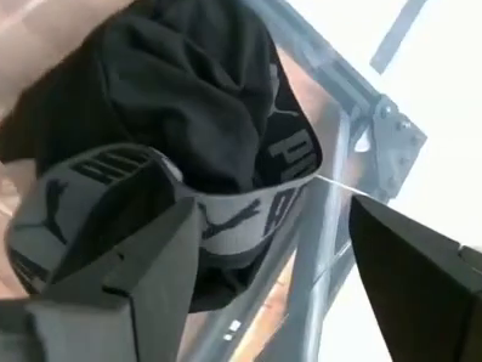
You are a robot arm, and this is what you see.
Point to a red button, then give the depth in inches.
no red button in view
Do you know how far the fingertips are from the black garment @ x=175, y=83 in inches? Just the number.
3.8
